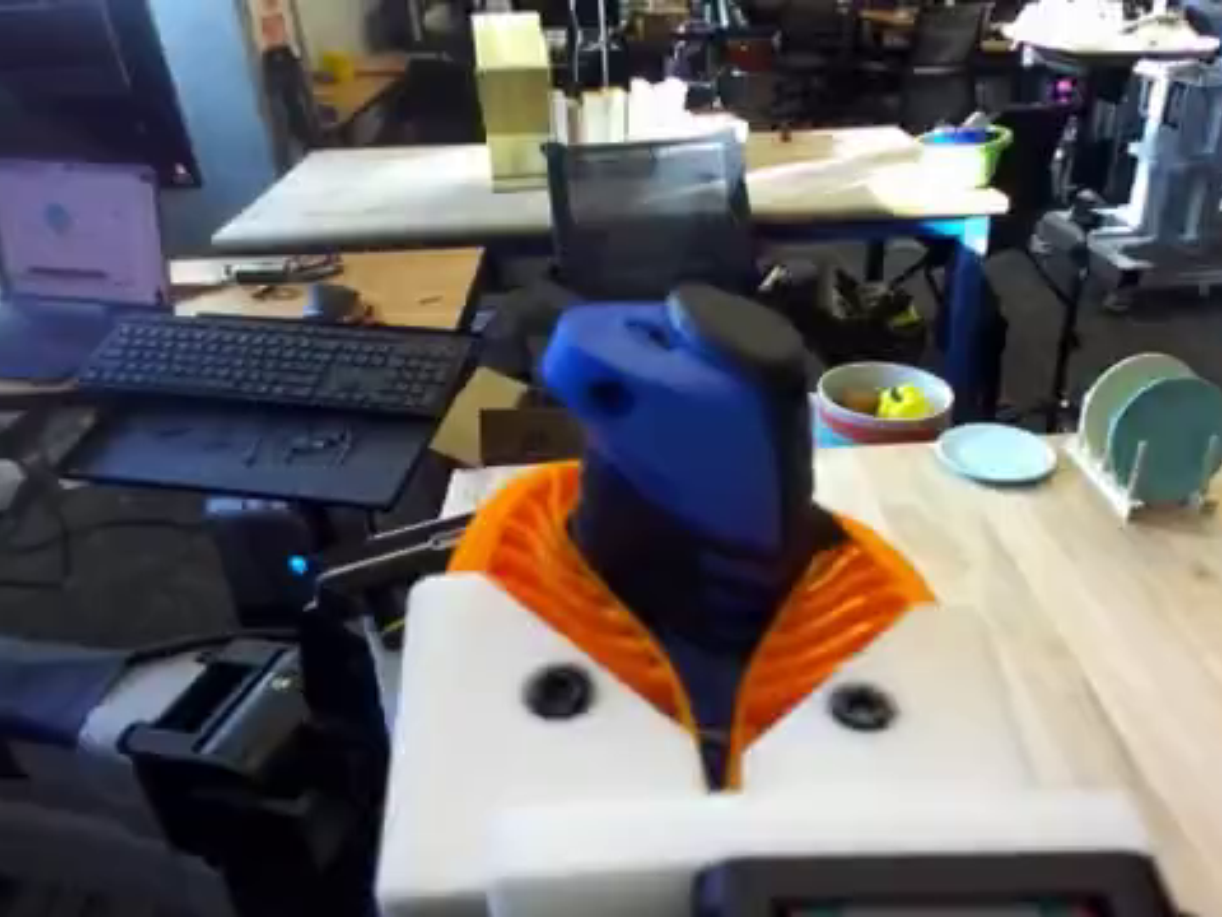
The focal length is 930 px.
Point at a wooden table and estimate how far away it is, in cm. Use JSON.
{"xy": [1149, 640], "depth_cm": 69.0}
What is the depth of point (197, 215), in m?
3.036
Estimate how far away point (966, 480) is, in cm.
89.7
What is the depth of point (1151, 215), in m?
4.084
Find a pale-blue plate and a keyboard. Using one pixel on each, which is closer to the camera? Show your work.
Pale-blue plate: pixel (996, 454), depth: about 93.1 cm
Keyboard: pixel (286, 362), depth: about 105.8 cm
Compare the depths: 93.1 < 105.8
Closer: pale-blue plate
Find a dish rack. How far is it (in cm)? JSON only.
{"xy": [1149, 434], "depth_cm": 81.4}
